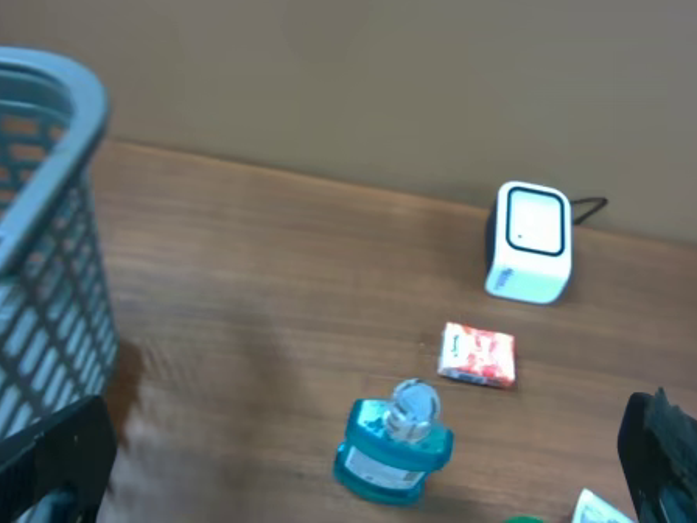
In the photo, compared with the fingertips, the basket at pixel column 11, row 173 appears higher.
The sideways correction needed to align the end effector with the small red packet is 11.1 cm right.
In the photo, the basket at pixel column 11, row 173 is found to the left of the gripper.
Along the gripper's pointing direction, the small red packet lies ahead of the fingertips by 34.8 cm.
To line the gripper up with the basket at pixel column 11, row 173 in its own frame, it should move 26.6 cm left and 4.4 cm down.
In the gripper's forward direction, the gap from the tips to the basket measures 28.4 cm.
